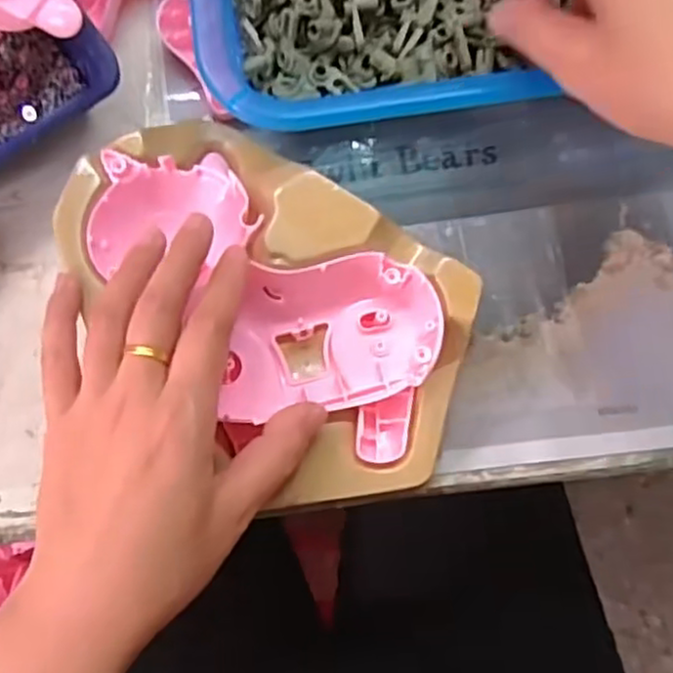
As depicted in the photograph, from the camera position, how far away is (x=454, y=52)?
337 millimetres

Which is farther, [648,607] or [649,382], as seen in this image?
[648,607]

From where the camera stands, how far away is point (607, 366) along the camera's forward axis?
355 millimetres

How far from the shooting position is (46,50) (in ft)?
1.10

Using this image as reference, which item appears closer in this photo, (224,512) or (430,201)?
(224,512)

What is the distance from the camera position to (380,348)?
1.037 ft

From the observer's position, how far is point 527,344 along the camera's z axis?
1.165ft

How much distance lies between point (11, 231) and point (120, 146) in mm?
87

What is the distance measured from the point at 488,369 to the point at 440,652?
0.620 ft

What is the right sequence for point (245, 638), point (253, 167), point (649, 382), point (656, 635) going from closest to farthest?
1. point (253, 167)
2. point (649, 382)
3. point (245, 638)
4. point (656, 635)

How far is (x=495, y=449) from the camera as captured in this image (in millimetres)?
346

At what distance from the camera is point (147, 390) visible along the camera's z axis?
0.838 ft

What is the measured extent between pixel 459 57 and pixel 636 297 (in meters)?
0.14

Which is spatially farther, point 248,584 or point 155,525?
point 248,584

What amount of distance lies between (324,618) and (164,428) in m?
0.24

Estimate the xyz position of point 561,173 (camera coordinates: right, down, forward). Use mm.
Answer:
(110, -82, 370)

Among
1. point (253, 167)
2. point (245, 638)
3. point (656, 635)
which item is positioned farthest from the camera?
point (656, 635)

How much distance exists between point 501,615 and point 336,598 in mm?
99

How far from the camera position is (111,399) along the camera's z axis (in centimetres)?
25.8

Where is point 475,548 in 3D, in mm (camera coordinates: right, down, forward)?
(82, 130, 451)

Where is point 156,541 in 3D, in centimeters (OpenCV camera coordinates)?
(-6.4, 7.2, 24.3)

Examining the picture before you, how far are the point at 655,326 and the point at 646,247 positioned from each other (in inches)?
1.51

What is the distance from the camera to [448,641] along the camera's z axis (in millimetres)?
435
